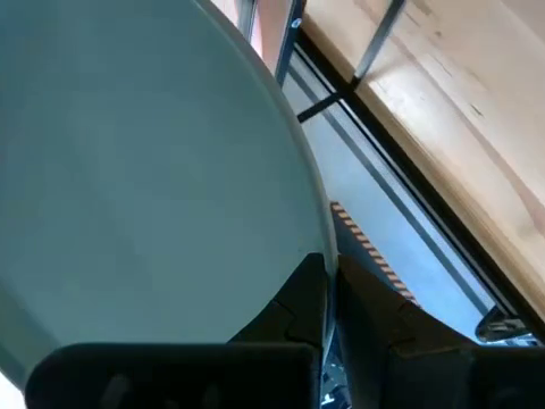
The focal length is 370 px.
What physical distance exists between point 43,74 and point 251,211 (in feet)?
0.30

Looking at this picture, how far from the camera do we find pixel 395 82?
372mm

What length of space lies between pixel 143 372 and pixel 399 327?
4.4cm

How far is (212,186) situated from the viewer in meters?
0.12

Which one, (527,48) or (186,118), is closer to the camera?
(186,118)

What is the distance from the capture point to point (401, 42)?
340 mm

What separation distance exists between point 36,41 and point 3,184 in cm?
6.5

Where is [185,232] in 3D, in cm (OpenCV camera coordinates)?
(-3.2, 1.0, 13.7)

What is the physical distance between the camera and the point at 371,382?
0.221ft

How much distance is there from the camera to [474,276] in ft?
1.33

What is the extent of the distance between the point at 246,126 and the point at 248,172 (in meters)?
0.01

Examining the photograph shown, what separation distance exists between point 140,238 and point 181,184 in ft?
0.11

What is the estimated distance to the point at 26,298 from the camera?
0.17 meters

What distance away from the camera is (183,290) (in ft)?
0.48

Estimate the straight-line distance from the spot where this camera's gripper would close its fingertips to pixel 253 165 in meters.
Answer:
0.04

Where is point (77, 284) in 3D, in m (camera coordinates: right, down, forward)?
(-0.085, 0.035, 0.166)

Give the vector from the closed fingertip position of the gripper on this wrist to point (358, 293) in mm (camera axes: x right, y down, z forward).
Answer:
(0, -1, -31)

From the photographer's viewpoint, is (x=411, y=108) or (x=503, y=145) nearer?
(x=503, y=145)

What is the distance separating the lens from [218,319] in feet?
0.45

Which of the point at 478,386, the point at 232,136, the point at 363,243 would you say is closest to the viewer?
the point at 478,386

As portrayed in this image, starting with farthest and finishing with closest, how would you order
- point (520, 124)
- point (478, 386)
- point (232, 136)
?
point (520, 124)
point (232, 136)
point (478, 386)

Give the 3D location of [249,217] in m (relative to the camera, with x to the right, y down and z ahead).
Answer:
(-0.007, 0.004, 0.119)

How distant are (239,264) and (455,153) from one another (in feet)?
1.00

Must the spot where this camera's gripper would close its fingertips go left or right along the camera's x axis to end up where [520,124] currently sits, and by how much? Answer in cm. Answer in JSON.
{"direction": "right", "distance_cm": 18.3}

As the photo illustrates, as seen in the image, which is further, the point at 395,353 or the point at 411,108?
the point at 411,108

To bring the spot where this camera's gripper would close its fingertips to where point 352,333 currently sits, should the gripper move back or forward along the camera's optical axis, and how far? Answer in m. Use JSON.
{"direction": "back", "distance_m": 0.029}

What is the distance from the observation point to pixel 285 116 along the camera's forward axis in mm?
91
